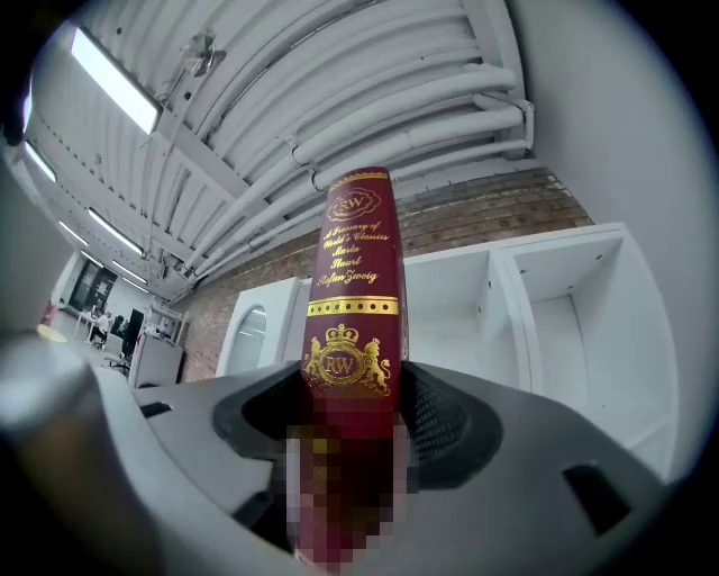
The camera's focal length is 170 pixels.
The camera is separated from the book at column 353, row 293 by 3.0 inches.
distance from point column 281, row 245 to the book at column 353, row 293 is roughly 54.8 inches
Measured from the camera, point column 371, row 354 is 2.7 inches away.
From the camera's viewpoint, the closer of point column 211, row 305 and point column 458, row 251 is point column 458, row 251.
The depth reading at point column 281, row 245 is 50.8 inches.
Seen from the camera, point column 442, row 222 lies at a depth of 25.7 inches.
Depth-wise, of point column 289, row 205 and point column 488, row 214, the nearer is point column 488, row 214.
